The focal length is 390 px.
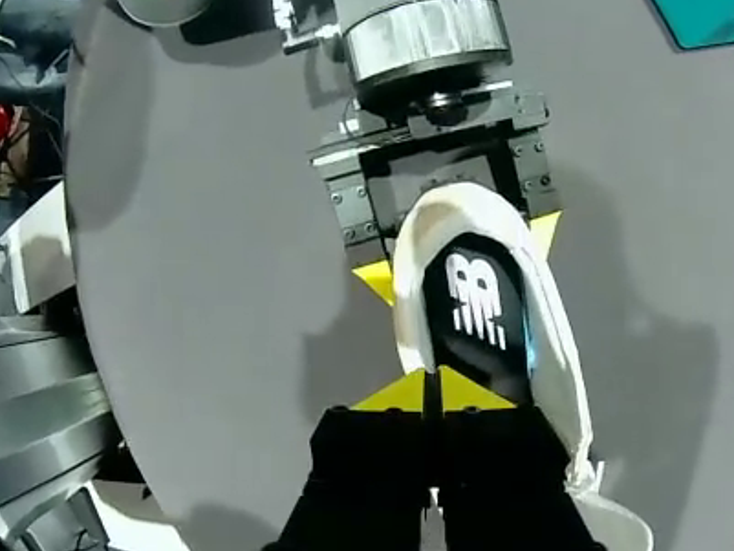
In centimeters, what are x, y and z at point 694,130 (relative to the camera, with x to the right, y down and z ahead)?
(26.1, -11.1, 21.3)

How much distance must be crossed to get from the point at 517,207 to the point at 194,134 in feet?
0.85

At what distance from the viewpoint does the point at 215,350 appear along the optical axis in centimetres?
29.3

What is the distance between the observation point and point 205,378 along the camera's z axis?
11.66 inches

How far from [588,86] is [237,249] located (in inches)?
11.60

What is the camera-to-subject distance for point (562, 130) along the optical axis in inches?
9.32

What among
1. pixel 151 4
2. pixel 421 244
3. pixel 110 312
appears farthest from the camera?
pixel 110 312

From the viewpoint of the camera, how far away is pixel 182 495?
0.31 meters

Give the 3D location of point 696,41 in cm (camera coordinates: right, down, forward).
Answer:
(26.7, -19.0, 18.8)

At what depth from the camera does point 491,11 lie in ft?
0.37

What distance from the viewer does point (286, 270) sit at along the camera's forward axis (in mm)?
278

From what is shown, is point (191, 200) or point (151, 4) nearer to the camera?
point (151, 4)

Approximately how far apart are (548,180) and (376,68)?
5.03 inches

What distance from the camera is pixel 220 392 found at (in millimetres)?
294

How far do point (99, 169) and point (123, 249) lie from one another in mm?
91

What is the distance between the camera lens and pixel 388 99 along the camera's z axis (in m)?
0.15

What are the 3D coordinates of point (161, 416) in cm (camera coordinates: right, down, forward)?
(-19.4, 13.3, 30.9)

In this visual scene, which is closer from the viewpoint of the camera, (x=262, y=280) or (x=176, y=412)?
(x=262, y=280)

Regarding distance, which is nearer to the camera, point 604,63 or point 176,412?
point 604,63

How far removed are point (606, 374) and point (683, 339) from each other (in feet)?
0.24

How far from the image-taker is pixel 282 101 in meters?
0.27

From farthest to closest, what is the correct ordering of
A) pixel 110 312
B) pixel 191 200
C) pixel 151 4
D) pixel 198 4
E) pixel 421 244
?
pixel 110 312, pixel 191 200, pixel 198 4, pixel 151 4, pixel 421 244

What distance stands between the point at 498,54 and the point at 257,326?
0.24m
